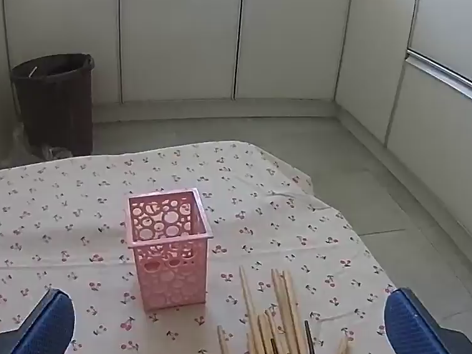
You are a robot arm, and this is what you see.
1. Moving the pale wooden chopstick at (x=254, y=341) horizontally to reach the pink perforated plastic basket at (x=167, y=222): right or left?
left
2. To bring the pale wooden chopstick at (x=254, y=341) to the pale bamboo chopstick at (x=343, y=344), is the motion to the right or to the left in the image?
right
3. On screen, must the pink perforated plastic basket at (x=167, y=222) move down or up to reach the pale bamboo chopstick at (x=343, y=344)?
down
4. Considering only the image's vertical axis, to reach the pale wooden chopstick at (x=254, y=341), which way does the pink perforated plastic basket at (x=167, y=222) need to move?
down
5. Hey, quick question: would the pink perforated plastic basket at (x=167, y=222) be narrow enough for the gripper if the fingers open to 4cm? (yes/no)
no
